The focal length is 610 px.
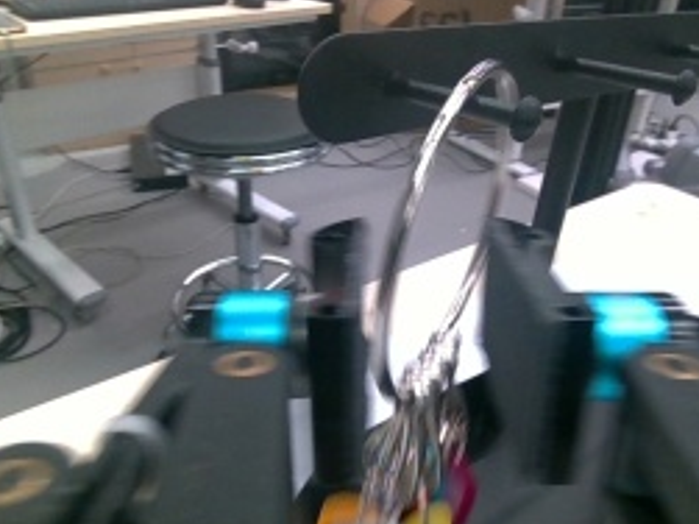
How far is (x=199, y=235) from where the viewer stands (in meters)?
1.76

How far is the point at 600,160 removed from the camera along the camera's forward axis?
4.161 ft

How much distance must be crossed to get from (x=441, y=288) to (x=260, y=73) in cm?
241.5

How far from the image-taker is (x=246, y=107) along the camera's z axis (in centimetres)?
111.6

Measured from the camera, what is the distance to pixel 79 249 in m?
1.67

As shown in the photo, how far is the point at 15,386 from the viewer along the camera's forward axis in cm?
121.3

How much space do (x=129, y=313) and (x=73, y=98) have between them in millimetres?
579

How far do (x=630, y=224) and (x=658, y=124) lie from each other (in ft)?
7.77

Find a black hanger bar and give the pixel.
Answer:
(622,37)

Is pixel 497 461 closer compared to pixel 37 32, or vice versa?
pixel 497 461

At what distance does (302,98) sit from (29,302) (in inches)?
59.44

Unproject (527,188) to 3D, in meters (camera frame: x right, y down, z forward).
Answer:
(0.604, -0.249, 2.022)

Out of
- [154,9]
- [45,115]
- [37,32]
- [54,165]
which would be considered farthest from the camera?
[54,165]

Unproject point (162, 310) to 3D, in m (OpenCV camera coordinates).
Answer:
(-0.436, 0.115, 1.436)

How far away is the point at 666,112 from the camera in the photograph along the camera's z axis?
2772 millimetres

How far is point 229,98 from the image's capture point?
1159mm

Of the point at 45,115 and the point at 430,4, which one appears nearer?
the point at 45,115

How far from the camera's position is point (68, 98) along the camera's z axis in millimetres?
1551

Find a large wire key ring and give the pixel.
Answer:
(452, 199)
